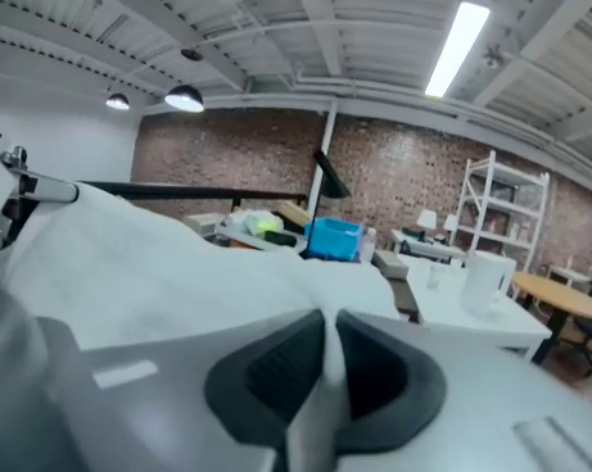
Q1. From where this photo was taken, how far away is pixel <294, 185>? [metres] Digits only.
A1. 3.04

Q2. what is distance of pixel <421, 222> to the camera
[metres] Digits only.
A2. 1.77

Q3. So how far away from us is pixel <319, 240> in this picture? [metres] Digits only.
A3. 1.03

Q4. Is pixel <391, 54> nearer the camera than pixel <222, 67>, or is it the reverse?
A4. pixel <391, 54>

